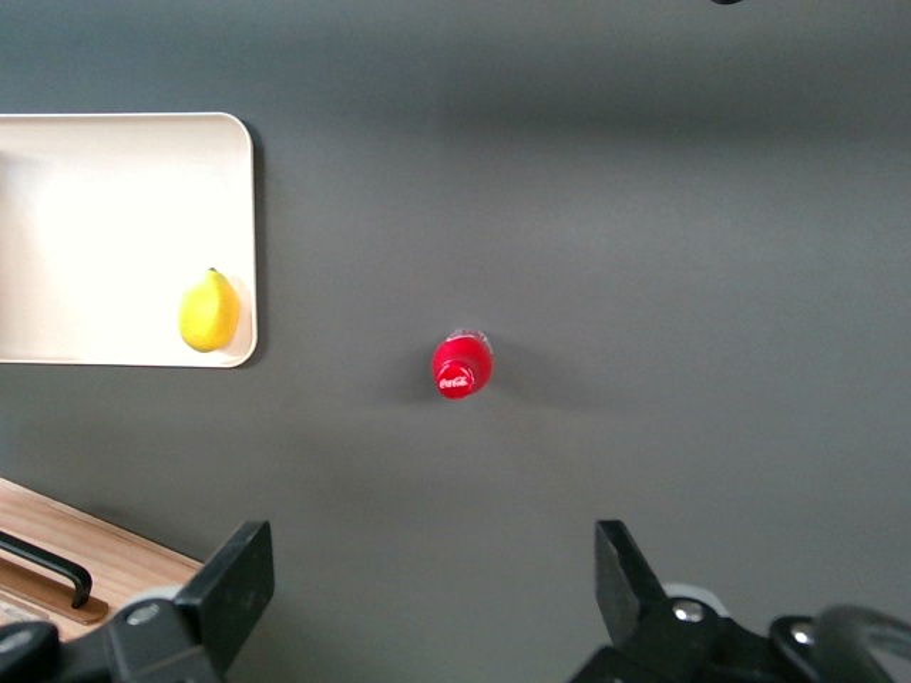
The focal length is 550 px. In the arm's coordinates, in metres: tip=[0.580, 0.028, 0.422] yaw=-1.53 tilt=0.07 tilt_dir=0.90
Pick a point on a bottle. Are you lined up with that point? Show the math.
Bottle: pixel (463, 359)
Spot straight below the gripper: (468, 388)
Error right in the picture: about -0.004 m
Error up in the picture: about 0.019 m
Picture right, in the arm's axes = (cos(yaw), sin(yaw)) = (cos(-1.53), sin(-1.53)) = (0.041, -0.999)
Picture up, in the arm's axes = (-sin(yaw), cos(yaw)) = (0.999, 0.041)
Move = error right * picture right + error up * picture up = -0.004 * (0.041, -0.999) + 0.019 * (0.999, 0.041) = (0.019, 0.005) m
New position = tip + move = (0.580, 0.028) + (0.019, 0.005) = (0.599, 0.033) m
Distance to move = sqrt(0.019^2 + 0.005^2) = 0.01965 m
Lined up (within 0.02 m)? 0.01965 < 0.02, so yes
